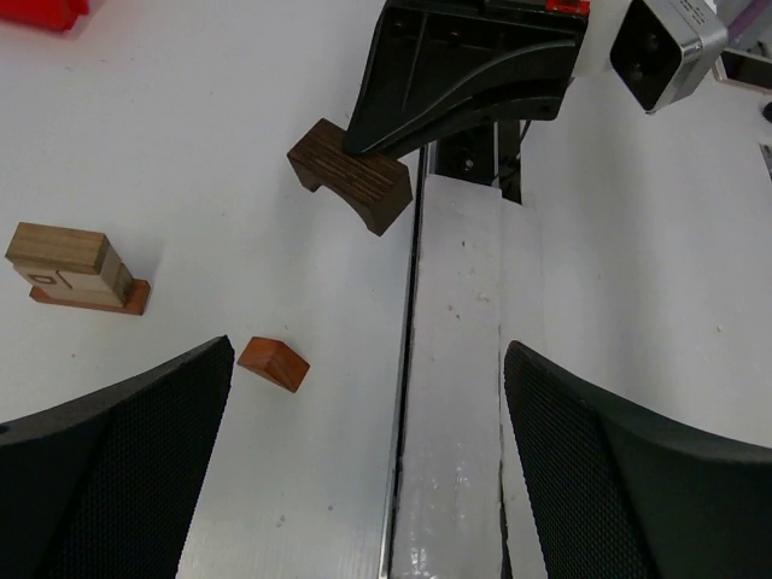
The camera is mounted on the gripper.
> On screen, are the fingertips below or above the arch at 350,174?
below
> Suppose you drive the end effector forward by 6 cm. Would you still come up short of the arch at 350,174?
yes
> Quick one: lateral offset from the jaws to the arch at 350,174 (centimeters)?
left by 1.3
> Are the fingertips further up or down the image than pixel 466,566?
up
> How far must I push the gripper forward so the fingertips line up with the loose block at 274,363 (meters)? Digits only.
0.126
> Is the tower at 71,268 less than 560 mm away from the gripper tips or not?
yes
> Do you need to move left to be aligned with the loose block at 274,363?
yes
